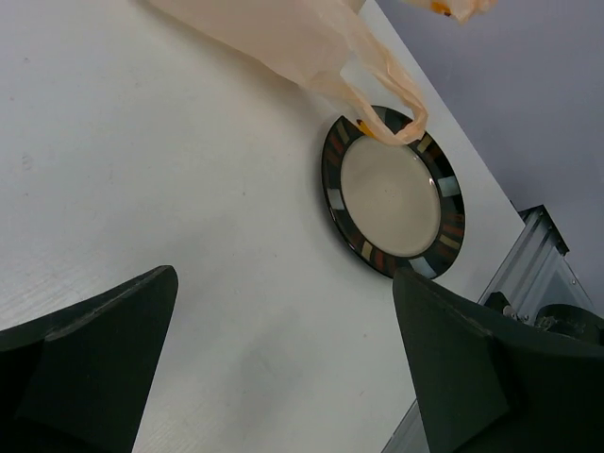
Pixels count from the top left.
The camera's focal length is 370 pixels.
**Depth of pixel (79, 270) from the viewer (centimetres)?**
28.2 centimetres

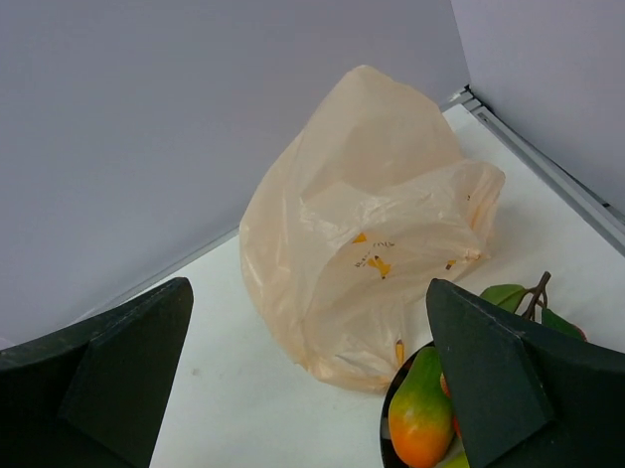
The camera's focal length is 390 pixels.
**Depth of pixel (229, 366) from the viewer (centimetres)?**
61.9 centimetres

